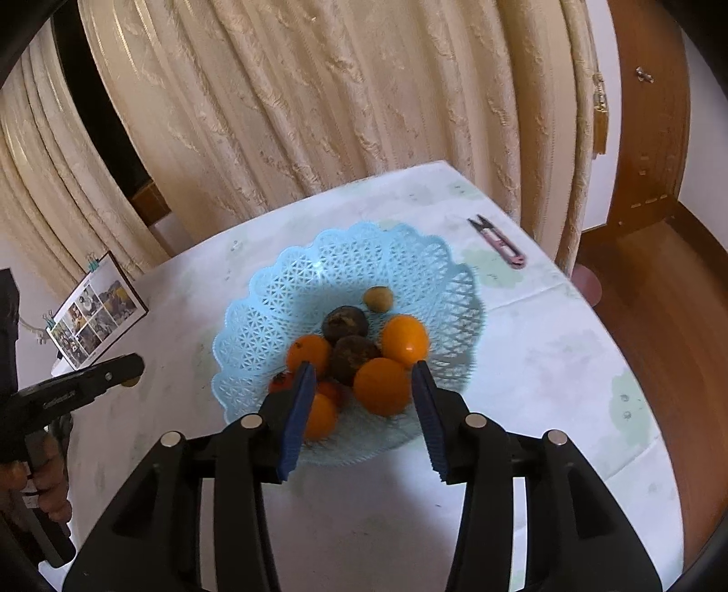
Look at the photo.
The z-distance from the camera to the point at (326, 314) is 0.274 m.
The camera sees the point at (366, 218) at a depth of 0.373 m.
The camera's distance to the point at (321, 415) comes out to 0.159 m.
